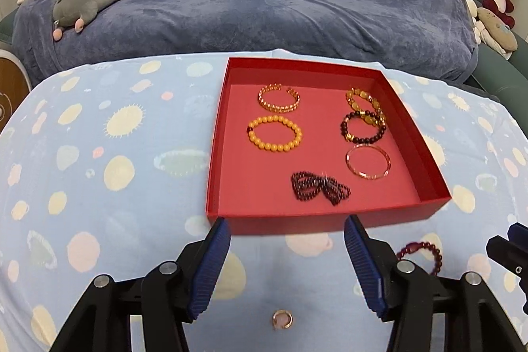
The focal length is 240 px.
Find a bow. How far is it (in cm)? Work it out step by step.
Pixel: (308, 185)
Opposite edges: (292, 184), (350, 193)
Apparent size = √((350 − 292)² + (193 − 184)²) = 59 px
True size ≈ 6.5 cm
Distance = focal length × true size ÷ apparent size = 240 × 6.5 ÷ 59 = 26.4 cm
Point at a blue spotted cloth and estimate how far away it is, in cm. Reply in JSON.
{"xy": [90, 183], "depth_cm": 22.2}
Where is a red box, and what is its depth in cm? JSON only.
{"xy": [251, 192], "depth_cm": 24.8}
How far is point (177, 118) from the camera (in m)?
0.304
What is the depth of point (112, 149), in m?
0.258
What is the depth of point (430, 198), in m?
0.245
